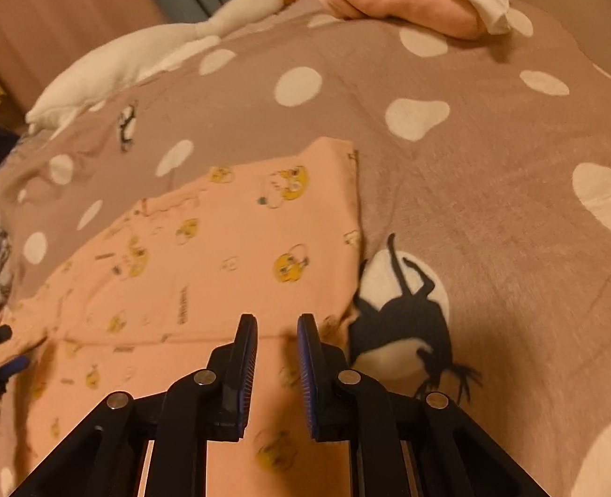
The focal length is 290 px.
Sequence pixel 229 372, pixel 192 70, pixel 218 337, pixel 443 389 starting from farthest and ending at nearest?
pixel 192 70 > pixel 218 337 > pixel 443 389 > pixel 229 372

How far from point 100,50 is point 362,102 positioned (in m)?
0.678

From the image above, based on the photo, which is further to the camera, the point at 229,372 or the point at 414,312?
the point at 414,312

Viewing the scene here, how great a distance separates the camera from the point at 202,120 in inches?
14.81

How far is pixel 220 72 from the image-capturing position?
379 mm

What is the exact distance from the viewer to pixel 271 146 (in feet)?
0.952

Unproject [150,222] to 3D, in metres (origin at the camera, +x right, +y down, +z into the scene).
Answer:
(-0.178, -0.030, 0.300)

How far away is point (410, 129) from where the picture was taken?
0.226 metres

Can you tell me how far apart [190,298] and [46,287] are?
0.359 m

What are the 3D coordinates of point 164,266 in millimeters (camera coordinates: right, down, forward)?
(-128, 16, 242)

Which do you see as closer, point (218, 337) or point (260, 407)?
point (260, 407)

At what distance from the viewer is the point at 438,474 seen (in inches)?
1.76

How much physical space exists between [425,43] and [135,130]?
0.483 m

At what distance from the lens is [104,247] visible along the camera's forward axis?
312 millimetres

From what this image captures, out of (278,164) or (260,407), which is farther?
(278,164)

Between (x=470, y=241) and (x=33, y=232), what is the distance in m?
0.728

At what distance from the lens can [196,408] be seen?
61 millimetres

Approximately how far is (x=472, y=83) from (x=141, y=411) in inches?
14.40

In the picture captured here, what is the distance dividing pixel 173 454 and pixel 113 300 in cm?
25.6

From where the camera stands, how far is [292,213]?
20.5cm

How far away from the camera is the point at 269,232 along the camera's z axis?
0.688ft

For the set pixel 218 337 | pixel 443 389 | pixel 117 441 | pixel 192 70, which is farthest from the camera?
pixel 192 70

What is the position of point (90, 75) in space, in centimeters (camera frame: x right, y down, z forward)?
(-49.0, -40.9, 44.3)
